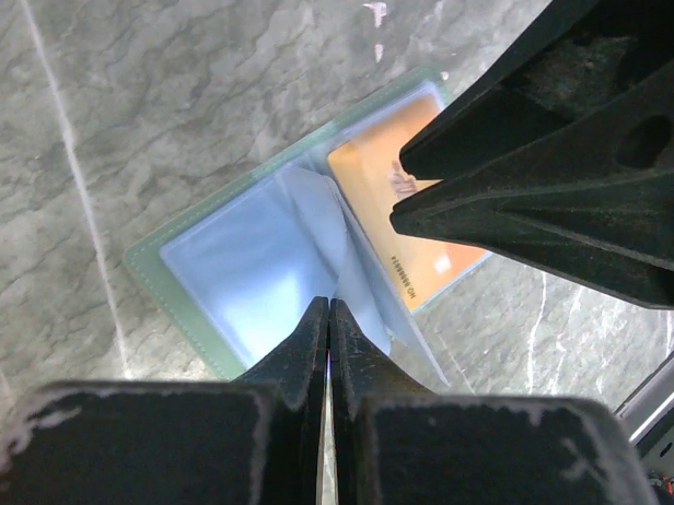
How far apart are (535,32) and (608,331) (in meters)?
0.263

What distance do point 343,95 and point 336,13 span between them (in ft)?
0.107

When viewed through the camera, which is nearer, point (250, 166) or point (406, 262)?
point (250, 166)

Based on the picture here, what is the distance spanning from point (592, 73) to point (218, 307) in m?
0.150

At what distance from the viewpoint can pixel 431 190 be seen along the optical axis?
0.394 ft

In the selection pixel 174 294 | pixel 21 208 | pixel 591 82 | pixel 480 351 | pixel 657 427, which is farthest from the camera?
pixel 657 427

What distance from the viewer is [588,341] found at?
0.289 m

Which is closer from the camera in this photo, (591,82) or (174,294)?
(591,82)

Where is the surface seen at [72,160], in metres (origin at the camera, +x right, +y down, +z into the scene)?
(-0.093, -0.032, 0.148)

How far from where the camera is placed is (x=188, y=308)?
0.174 metres

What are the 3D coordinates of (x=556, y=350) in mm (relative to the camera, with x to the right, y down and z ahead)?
(142, 63, 277)

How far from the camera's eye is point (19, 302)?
15.0cm

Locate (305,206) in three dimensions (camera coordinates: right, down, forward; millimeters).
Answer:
(-13, -20, 181)

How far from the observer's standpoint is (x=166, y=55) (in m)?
0.154

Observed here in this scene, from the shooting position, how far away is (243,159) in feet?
0.565

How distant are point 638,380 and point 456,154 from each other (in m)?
0.298

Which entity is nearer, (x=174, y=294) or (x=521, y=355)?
(x=174, y=294)

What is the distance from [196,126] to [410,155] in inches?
3.25

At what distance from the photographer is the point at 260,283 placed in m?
0.184

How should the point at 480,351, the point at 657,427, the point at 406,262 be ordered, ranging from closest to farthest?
the point at 406,262
the point at 480,351
the point at 657,427

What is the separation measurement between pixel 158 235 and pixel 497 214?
0.123m

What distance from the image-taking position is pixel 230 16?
16.0 cm

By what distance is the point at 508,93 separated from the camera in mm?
114
